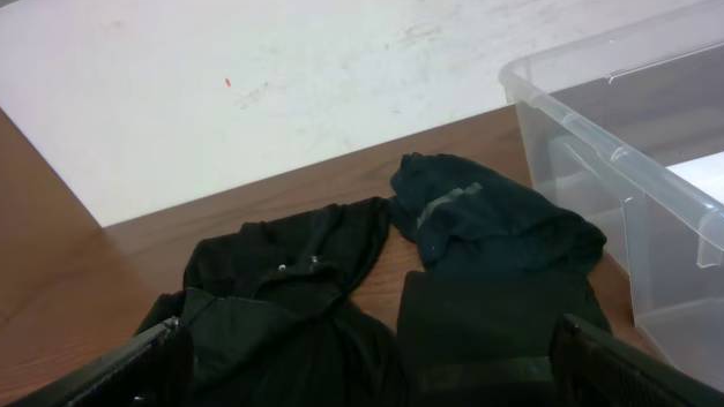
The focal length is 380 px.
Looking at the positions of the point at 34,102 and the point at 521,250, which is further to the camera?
the point at 34,102

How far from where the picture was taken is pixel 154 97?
568 mm

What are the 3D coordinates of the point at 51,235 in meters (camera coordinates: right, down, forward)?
(-0.514, 0.054, 0.615)

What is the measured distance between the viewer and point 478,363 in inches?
8.26

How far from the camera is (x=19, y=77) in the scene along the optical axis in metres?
0.548

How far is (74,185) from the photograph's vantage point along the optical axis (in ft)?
2.104

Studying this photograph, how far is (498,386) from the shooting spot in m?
0.196

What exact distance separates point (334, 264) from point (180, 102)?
0.413m

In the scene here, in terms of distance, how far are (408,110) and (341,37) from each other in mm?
147

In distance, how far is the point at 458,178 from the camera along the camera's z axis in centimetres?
38.7

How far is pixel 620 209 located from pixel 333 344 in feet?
0.658

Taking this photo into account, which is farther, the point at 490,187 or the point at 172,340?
the point at 490,187

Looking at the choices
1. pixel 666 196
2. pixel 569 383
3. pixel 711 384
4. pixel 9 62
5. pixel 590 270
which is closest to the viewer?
pixel 569 383

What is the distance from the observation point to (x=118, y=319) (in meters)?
0.434

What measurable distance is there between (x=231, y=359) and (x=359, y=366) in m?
0.085

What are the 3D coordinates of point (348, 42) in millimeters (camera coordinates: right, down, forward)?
(-20, -232, 536)

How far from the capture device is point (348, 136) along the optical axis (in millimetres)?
610

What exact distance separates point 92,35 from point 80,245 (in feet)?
1.180

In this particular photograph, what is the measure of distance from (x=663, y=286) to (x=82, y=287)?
0.659 metres

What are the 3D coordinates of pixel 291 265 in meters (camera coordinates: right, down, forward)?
(-0.062, 0.055, 0.332)

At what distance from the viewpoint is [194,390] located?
24.0cm

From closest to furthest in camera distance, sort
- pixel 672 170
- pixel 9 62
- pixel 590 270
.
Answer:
pixel 590 270 → pixel 672 170 → pixel 9 62

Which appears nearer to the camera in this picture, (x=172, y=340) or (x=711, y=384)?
(x=172, y=340)
